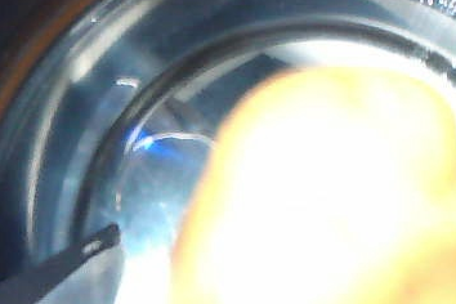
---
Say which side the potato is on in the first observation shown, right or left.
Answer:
Right
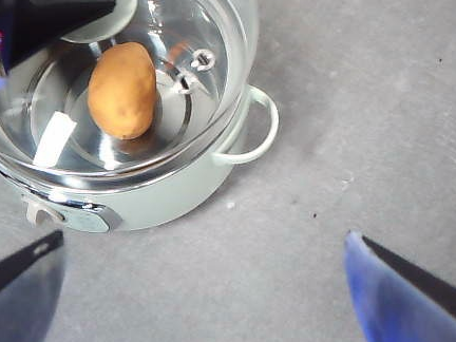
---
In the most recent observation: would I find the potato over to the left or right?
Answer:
Left
